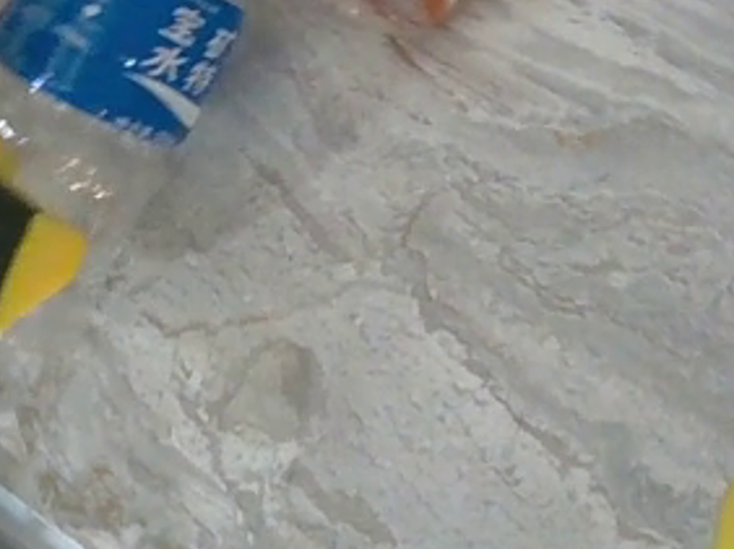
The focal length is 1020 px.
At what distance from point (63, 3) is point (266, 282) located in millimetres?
102

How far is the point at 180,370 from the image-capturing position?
0.319 meters

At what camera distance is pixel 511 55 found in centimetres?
28.9

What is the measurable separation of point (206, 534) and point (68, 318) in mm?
90

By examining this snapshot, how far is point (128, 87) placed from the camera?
0.286 m

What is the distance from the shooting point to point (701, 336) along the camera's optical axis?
0.838ft

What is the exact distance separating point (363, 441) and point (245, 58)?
12.9cm

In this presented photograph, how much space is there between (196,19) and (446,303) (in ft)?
0.357

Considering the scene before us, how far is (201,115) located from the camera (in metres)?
0.334

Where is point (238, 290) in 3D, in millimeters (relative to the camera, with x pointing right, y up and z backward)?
(-40, -4, -315)

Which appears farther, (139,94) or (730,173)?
(139,94)

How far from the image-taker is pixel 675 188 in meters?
0.264

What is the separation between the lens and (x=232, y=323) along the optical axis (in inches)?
12.36

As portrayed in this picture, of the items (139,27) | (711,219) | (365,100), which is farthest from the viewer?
(365,100)

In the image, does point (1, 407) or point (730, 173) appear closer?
point (730, 173)

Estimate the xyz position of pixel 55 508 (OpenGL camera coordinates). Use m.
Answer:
(-0.101, -0.075, -0.331)

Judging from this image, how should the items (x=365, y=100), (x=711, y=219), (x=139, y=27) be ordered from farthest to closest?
(x=365, y=100) > (x=139, y=27) > (x=711, y=219)

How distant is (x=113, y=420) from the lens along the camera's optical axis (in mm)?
326

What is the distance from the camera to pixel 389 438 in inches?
11.23

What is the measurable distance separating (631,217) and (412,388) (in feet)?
0.242

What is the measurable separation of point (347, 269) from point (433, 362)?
0.126 feet

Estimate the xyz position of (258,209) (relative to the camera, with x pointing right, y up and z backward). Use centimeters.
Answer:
(-3.4, 2.1, -31.7)

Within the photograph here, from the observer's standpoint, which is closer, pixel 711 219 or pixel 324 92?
pixel 711 219
